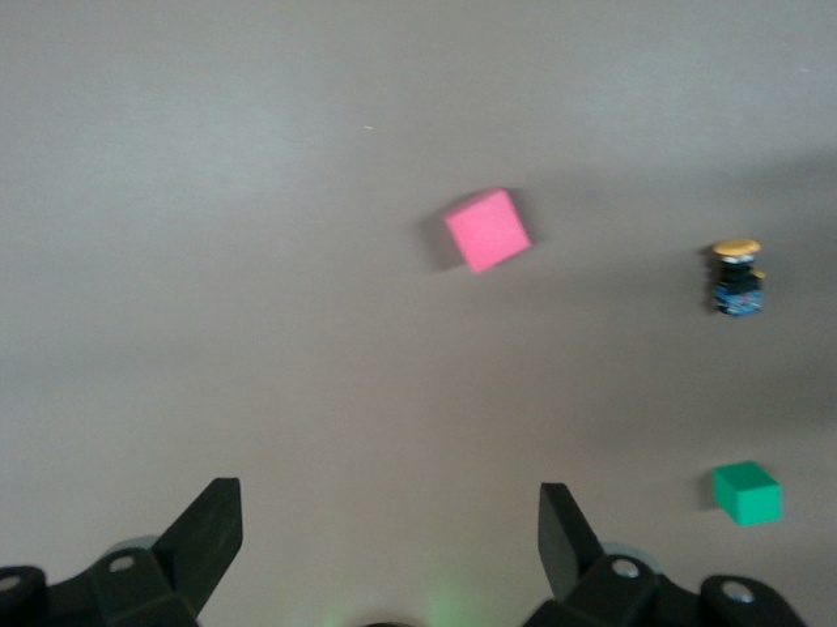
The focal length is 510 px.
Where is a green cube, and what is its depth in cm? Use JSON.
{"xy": [748, 493], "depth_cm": 57.8}
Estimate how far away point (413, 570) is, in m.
0.658
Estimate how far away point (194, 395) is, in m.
0.578
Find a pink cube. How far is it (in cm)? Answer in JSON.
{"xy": [487, 227], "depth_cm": 47.4}
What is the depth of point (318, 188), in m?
0.515
